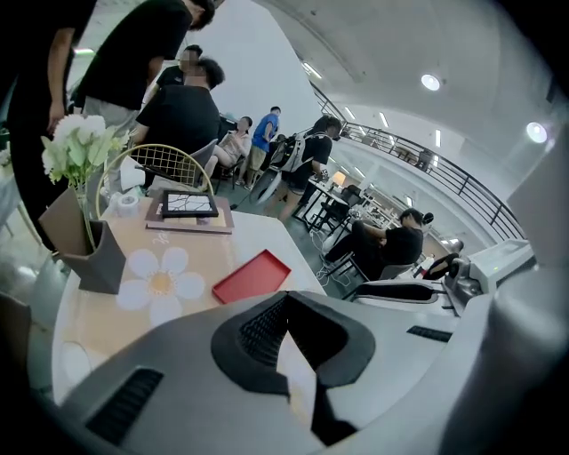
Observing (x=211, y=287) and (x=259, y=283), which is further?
(x=259, y=283)

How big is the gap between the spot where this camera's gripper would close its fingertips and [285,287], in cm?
24.9

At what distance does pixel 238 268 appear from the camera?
0.295 meters

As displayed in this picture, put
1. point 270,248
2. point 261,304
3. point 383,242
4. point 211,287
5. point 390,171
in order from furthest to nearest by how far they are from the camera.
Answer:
point 390,171 > point 383,242 > point 270,248 > point 211,287 > point 261,304

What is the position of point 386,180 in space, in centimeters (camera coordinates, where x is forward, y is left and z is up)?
(371.1, -334.4, 151.4)

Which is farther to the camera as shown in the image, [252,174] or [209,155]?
[252,174]

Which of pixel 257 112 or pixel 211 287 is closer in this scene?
pixel 211 287

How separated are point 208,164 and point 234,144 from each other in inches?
19.18

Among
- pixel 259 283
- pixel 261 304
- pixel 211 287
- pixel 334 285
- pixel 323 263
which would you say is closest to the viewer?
pixel 261 304

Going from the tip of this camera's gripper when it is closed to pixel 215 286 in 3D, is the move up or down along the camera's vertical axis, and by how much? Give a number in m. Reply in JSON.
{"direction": "down", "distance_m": 0.066}

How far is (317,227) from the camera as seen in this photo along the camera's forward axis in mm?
2557

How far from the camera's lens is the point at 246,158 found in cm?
216.4

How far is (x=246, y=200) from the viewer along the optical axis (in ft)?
6.716

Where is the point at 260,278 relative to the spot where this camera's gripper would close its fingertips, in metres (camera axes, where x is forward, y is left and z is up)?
(0.205, 0.071, -0.076)

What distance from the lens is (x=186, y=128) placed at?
1.667 feet

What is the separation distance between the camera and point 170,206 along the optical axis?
0.922 feet

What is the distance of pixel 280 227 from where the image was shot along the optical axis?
0.564m

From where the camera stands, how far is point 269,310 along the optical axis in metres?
0.078

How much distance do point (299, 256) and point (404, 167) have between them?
16.054 ft

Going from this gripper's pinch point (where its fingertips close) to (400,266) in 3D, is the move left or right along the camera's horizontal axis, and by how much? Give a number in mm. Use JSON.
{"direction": "right", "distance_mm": 1018}

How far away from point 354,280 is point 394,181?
12.542 ft

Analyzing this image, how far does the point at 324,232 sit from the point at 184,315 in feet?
8.705

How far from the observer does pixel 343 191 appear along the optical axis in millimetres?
2960

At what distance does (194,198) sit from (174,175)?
410 millimetres

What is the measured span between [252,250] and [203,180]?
165.6 centimetres

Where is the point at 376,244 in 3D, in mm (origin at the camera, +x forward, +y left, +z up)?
(1186, -911, -186)

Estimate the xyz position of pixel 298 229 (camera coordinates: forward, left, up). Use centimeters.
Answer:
(217.2, -20.8, -5.6)
